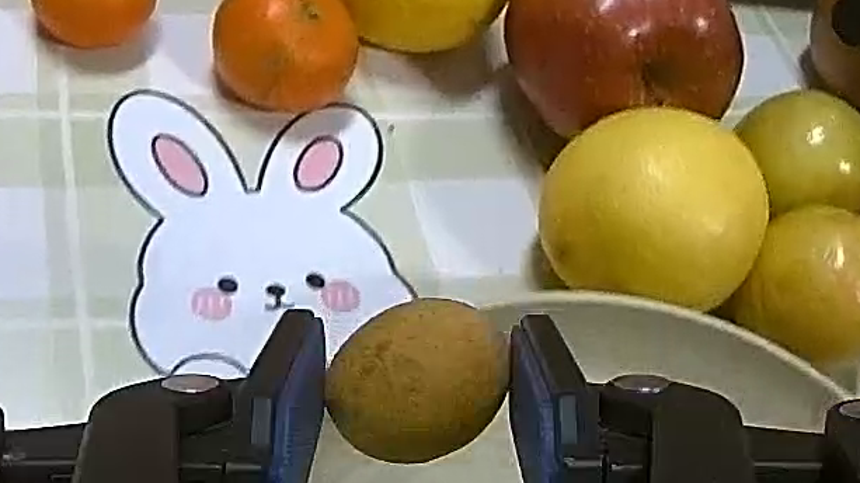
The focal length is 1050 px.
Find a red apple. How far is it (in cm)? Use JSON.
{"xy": [623, 37], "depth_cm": 27.0}
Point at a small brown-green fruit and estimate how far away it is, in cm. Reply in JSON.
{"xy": [420, 381], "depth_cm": 13.7}
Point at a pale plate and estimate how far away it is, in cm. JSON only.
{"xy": [690, 336], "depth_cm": 23.6}
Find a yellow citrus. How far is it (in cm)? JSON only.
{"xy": [651, 209], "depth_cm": 23.8}
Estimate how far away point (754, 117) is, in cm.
29.1
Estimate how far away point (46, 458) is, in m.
0.09
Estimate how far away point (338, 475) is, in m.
0.20
